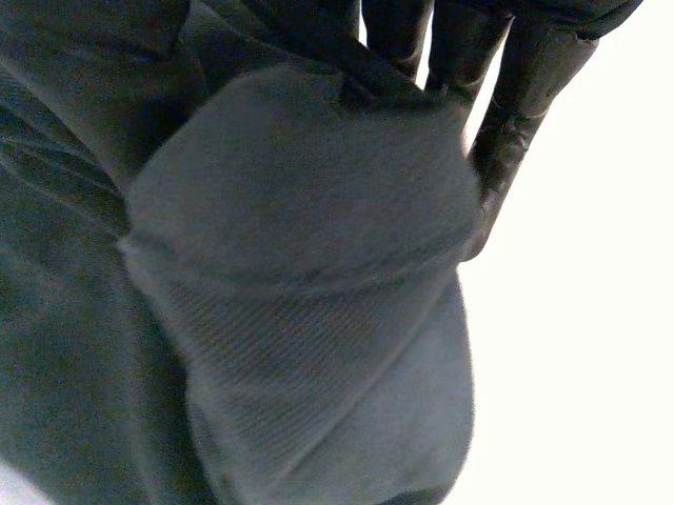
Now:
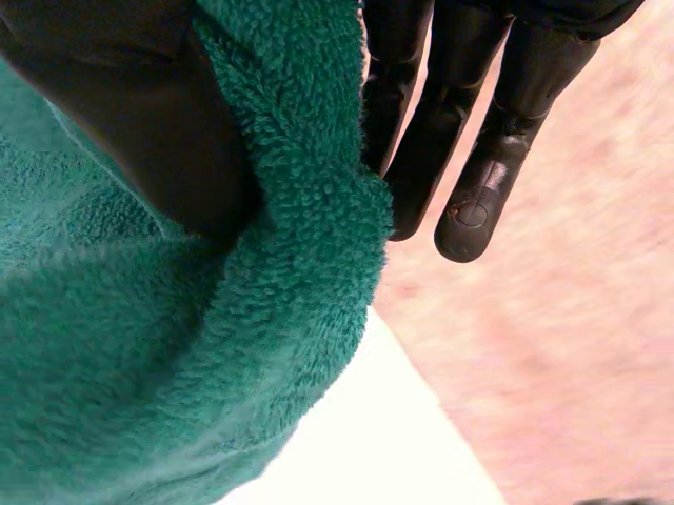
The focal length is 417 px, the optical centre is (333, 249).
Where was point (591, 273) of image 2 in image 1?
[584, 320]
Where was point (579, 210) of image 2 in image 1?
[551, 250]
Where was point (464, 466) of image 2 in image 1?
out of view
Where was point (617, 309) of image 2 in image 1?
[627, 359]
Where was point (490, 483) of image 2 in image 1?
out of view
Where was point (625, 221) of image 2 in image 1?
[602, 254]
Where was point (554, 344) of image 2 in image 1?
[567, 418]
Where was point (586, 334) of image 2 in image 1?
[600, 397]
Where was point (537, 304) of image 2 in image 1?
[533, 370]
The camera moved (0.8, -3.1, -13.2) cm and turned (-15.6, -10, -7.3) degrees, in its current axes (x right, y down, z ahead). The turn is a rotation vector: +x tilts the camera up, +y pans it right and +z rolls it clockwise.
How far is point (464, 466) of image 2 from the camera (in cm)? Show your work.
Same point in image 1: out of view, so can't triangulate
Depth ≈ 60.0 cm
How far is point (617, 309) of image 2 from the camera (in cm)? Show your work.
Same point in image 1: (627, 359)
Lens distortion: small
With the camera's turn undone = (627, 359) rotated by (15.6, 10, 7.3) degrees = (721, 295)
Shift in x = 721 − 617 = 104 px
Pixels from centre = 721 − 333 = 388 px
Depth = (focal length × move right − pixels from centre × move ahead) / shift = (417 × 0.8 − 388 × (-13.2)) / 104 = (333.6 − (-5121.6)) / 104 = 5455.2 / 104 = 52.5 cm
